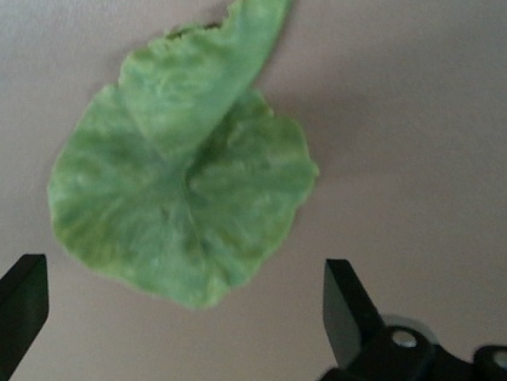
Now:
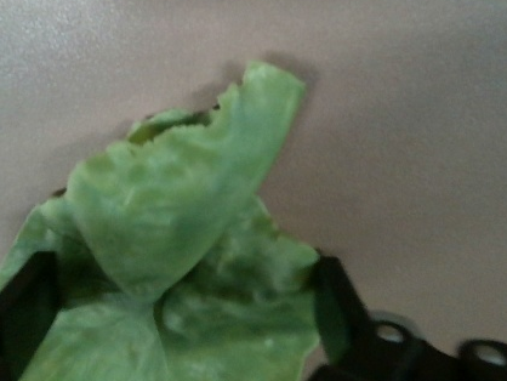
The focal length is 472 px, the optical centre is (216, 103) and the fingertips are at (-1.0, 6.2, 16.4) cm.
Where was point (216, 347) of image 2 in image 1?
[228, 202]
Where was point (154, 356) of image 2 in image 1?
[181, 210]
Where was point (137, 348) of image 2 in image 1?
[168, 207]
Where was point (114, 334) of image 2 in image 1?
[150, 196]
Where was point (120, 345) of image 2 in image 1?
[154, 205]
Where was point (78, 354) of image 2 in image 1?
[122, 215]
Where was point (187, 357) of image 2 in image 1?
[206, 209]
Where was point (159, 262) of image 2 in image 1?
[184, 129]
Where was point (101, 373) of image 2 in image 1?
[140, 228]
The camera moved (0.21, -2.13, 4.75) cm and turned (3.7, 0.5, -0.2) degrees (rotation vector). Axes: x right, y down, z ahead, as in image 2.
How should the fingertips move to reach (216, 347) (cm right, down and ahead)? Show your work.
Match in image 1: (228, 202)
Lens distortion: small
With the camera's turn undone = (228, 202) rotated by (-3.7, -0.5, 0.2) degrees = (224, 234)
Shift in y = 234 - 347 = -113 px
Pixels from centre = 234 - 103 = 131 px
Depth = (focal length * move down - pixels from centre * move ahead) / shift = (472 * (-2.13) - 131 * 4.75) / (-113) = (-1005.36 - 622.25) / (-113) = -1627.61 / (-113) = 14.4 cm
Right of the camera = (x - centre x) * depth / focal length = (216 - 216) * 14.4 / 472 = 0.0 cm
Down from the camera = (y - centre y) * depth / focal length = (347 - 103) * 14.4 / 472 = 7.4 cm
From the fingertips = (right, down, depth) - fingertips = (0.0, 7.4, 14.4) - (-1.0, 6.2, 16.4) = (1.0, 1.2, -2.0) cm
Would the fingertips close on that exact spot? maybe
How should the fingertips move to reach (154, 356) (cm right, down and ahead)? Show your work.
Match in image 1: (181, 210)
Lens distortion: small
With the camera's turn undone = (181, 210) rotated by (-3.7, -0.5, 0.2) degrees = (176, 243)
Shift in y = 243 - 356 = -113 px
Pixels from centre = 243 - 103 = 140 px
Depth = (focal length * move down - pixels from centre * move ahead) / shift = (472 * (-2.13) - 140 * 4.75) / (-113) = (-1005.36 - 665) / (-113) = -1670.36 / (-113) = 14.8 cm
Right of the camera = (x - centre x) * depth / focal length = (154 - 216) * 14.8 / 472 = -1.9 cm
Down from the camera = (y - centre y) * depth / focal length = (356 - 103) * 14.8 / 472 = 7.9 cm
From the fingertips = (right, down, depth) - fingertips = (-1.9, 7.9, 14.8) - (-1.0, 6.2, 16.4) = (-0.9, 1.7, -1.6) cm
Would the fingertips close on that exact spot? maybe
